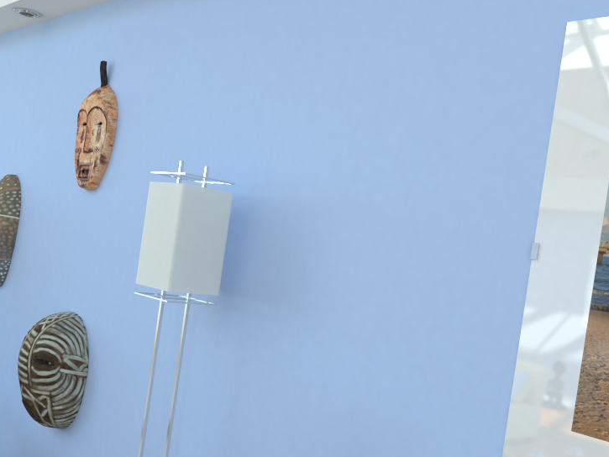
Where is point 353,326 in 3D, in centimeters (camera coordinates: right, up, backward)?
(12, -25, -187)

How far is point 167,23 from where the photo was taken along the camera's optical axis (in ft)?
8.76

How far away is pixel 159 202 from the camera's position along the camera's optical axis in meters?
2.11

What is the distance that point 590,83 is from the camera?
150 cm

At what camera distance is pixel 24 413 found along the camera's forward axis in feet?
10.3

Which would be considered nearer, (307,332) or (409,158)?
(409,158)

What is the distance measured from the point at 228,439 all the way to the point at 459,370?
83 centimetres

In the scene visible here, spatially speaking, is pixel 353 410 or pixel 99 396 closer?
pixel 353 410

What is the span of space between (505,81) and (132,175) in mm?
1521

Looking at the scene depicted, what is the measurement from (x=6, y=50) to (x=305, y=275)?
8.28ft

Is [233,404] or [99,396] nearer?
[233,404]

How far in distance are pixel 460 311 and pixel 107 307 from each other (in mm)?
1537

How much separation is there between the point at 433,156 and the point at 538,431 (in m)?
0.65

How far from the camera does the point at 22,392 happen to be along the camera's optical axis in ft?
9.25

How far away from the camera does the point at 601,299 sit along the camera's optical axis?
142 cm

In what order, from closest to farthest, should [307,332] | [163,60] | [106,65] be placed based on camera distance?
1. [307,332]
2. [163,60]
3. [106,65]

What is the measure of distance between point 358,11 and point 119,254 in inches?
50.7

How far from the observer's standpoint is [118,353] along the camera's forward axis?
2648 millimetres

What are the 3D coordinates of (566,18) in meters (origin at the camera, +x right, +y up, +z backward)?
(0.53, 0.43, -1.56)

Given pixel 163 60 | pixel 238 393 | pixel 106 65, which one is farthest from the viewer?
pixel 106 65

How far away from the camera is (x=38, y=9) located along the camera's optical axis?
3.28 m

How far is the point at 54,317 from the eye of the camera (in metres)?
2.86

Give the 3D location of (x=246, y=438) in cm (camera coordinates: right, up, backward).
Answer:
(-17, -60, -210)
